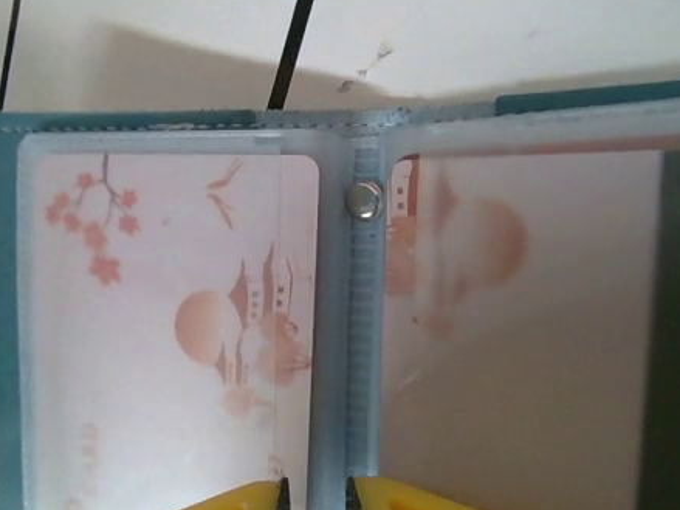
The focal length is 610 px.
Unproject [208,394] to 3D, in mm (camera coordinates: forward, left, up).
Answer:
(101, 22, -23)

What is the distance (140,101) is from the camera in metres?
0.143

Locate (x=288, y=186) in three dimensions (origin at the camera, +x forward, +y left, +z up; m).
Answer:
(0.097, 0.008, 0.011)

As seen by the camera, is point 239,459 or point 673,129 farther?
point 239,459

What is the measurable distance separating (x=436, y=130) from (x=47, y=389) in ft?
0.274

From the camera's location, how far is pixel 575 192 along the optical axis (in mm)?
82

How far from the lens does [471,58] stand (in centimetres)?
10.1

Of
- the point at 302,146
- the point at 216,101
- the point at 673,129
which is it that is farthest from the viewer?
the point at 216,101

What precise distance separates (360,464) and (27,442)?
0.212ft

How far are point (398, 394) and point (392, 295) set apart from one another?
15mm

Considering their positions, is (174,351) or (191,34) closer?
(174,351)

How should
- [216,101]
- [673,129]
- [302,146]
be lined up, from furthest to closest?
1. [216,101]
2. [302,146]
3. [673,129]

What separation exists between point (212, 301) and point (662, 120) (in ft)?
0.225

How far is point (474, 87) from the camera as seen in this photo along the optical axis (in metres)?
0.101

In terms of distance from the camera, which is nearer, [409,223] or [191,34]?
[409,223]

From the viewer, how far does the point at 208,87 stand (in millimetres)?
131

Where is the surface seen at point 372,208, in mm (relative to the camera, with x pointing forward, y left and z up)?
(98, -5, 7)

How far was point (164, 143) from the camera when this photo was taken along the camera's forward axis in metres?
0.102

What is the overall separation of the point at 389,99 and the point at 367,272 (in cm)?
3.2

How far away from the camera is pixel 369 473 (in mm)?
98

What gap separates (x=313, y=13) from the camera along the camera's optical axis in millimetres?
117

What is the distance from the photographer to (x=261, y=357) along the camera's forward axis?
0.098 meters
